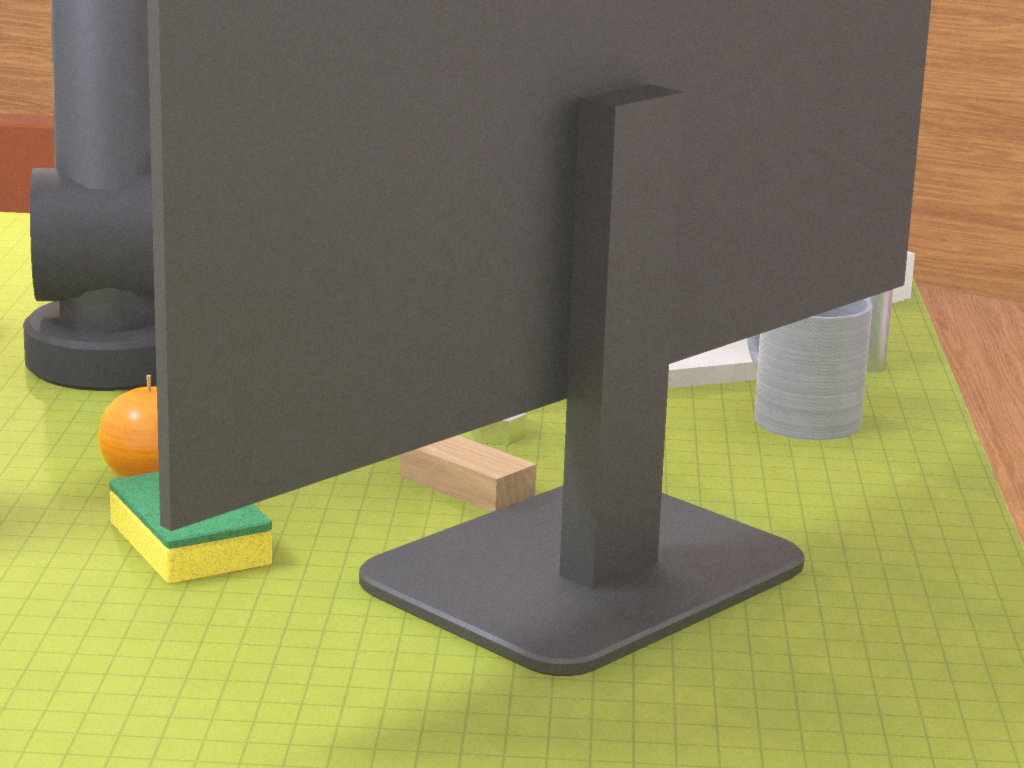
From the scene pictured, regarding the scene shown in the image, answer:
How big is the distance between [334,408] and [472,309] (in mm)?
98

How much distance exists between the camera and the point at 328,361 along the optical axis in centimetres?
105.4

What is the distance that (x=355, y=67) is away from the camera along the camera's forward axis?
1.018 m

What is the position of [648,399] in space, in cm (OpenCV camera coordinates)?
(7.4, 0.8, 120.2)

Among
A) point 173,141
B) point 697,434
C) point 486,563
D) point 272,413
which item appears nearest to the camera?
point 173,141

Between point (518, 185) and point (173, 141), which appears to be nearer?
point (173, 141)

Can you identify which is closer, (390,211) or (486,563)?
(390,211)

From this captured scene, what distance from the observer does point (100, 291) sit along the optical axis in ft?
4.953

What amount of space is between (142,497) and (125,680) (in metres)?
0.175

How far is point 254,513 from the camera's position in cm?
124.9

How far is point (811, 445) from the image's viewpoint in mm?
1455

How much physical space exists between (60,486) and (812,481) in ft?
1.540

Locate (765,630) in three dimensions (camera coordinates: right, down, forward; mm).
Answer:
(137, 133, 1191)

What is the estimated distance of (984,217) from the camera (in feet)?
15.639

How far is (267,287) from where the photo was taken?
101.4 cm

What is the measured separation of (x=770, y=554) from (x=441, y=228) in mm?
307

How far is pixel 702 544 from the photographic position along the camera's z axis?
1272 mm
